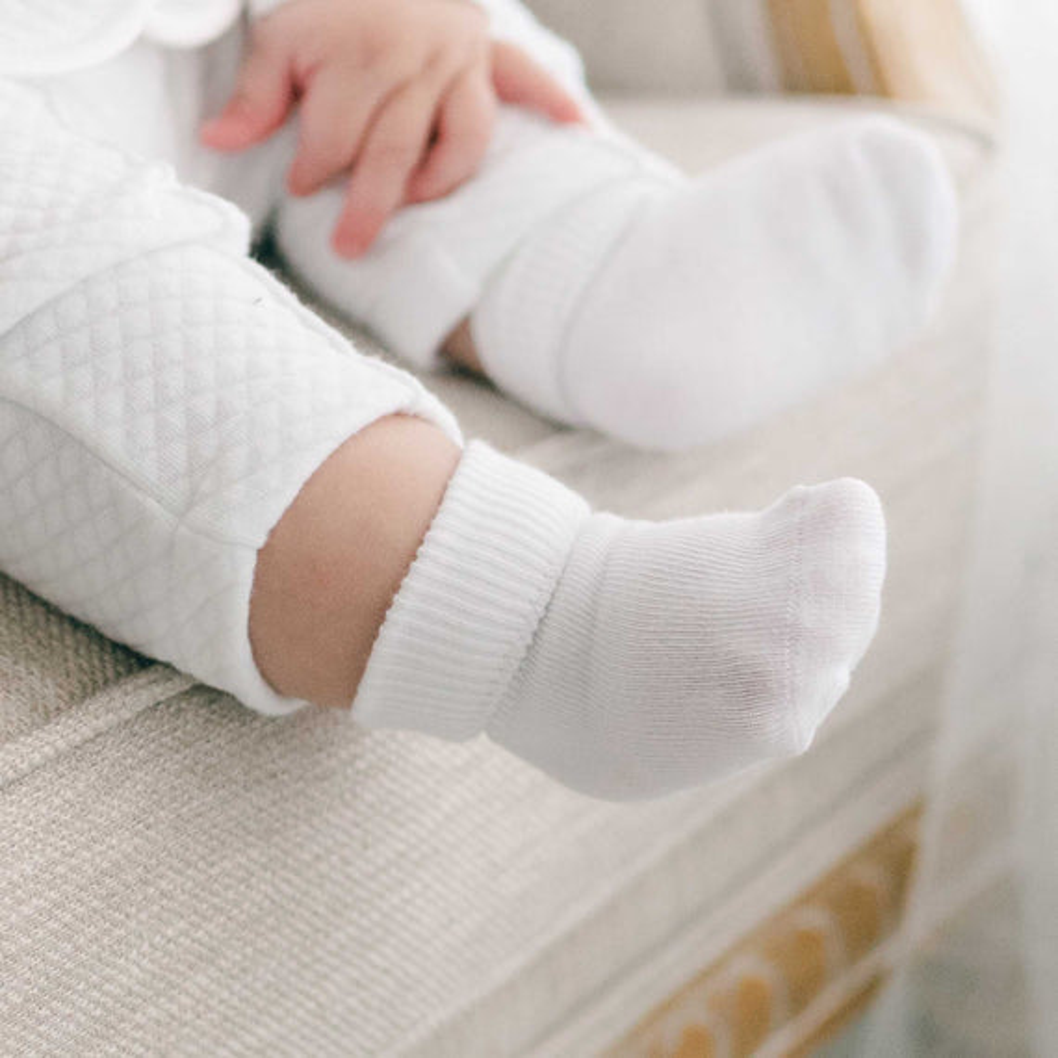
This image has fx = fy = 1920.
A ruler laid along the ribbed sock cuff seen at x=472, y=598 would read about 2.0 inches.
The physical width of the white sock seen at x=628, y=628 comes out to 1.9 inches.
